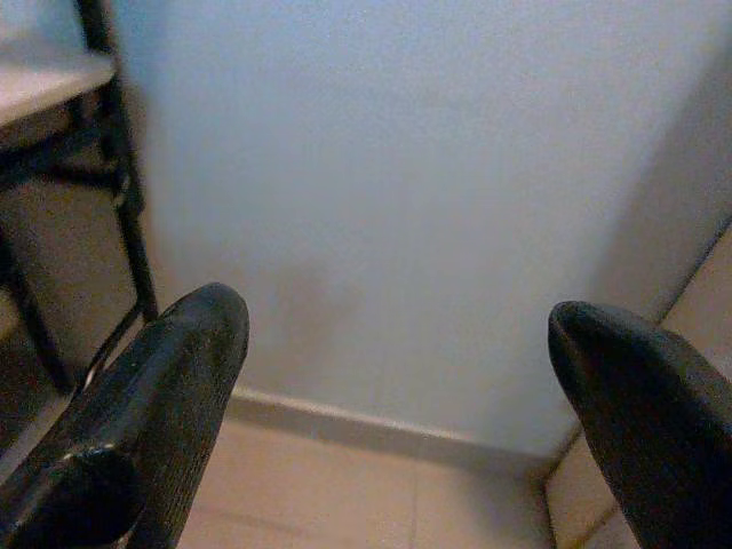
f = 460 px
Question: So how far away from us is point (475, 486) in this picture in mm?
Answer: 857 mm

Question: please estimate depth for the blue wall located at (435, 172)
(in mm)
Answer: 557 mm

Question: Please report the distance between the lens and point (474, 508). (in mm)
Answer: 831 mm

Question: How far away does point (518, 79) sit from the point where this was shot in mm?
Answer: 484 mm

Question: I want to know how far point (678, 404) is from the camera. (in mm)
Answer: 64 mm

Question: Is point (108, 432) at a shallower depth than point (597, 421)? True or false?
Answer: True

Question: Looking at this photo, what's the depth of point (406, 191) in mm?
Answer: 578 mm

